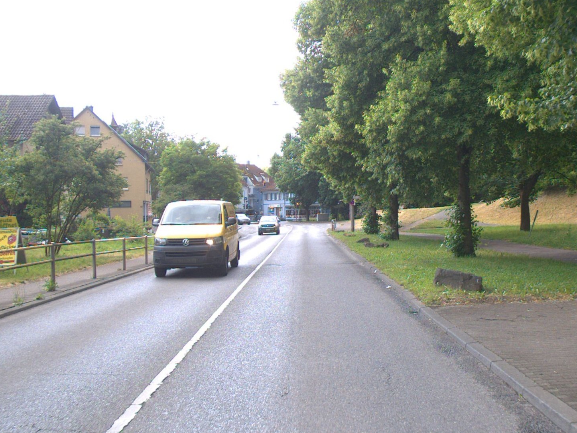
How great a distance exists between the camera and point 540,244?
27867mm

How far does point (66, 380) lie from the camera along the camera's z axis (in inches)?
244

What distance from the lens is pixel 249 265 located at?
20.4 meters

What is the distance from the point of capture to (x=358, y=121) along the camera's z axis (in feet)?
62.4

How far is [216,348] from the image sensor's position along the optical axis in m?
7.70

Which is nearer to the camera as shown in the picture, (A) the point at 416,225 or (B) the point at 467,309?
(B) the point at 467,309

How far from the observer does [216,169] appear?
49.3m

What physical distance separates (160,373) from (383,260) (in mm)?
13323

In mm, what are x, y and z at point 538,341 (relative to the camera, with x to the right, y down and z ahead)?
(2970, 1412, 7499)

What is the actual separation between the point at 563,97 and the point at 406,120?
7.36 meters

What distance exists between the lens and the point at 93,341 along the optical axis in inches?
324

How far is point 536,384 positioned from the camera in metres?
5.62

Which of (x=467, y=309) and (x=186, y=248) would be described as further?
(x=186, y=248)

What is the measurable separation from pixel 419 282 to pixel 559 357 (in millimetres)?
6334

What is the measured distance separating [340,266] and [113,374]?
13.3 meters

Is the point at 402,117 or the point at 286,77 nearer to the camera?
the point at 402,117

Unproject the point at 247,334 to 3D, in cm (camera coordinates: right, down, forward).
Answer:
(-54, 148, 857)

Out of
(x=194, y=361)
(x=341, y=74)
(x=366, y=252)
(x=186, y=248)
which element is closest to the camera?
(x=194, y=361)

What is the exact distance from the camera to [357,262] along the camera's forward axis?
21298 millimetres

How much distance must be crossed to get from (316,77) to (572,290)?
22.8 metres

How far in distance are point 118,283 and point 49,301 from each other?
3.58 metres

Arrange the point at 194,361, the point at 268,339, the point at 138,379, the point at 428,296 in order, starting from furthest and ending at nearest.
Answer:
the point at 428,296, the point at 268,339, the point at 194,361, the point at 138,379

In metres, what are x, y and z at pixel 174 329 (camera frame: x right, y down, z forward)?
(-1.58, 1.49, 9.01)
